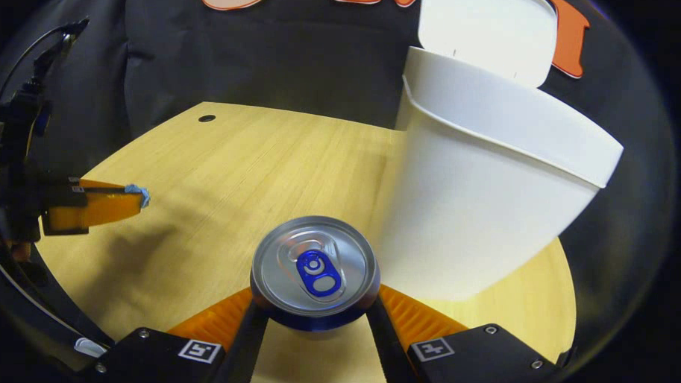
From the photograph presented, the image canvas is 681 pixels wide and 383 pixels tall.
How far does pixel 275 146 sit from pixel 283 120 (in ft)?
0.507

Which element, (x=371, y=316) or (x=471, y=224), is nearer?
(x=371, y=316)

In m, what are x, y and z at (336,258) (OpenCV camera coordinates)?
(-0.001, 0.035, 0.108)

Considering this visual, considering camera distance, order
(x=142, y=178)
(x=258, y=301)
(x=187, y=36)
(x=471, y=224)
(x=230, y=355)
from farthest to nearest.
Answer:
(x=187, y=36)
(x=142, y=178)
(x=471, y=224)
(x=258, y=301)
(x=230, y=355)

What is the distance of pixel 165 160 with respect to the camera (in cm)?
42.8

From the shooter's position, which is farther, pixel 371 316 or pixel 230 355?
pixel 371 316

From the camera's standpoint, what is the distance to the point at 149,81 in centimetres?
49.9

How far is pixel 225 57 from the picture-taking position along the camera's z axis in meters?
0.545

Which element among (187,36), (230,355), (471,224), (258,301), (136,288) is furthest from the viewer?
(187,36)

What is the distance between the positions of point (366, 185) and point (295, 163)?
0.501 ft

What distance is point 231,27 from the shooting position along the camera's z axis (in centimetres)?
45.3

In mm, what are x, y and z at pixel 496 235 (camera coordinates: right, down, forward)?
(143, 45, 180)

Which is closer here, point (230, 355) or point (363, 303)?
point (230, 355)

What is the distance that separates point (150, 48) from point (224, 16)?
0.914 ft

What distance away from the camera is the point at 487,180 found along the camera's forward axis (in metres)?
0.148

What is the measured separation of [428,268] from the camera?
0.765 feet

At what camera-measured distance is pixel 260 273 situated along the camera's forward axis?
0.333 feet

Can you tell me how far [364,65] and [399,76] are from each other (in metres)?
0.090

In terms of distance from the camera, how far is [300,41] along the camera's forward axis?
1.564 feet

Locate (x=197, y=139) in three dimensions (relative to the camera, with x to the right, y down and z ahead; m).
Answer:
(-0.355, -0.148, 0.508)

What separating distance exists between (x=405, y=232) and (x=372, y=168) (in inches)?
11.94

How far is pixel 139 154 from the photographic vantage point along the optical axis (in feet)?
1.415

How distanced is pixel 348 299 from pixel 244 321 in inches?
2.08
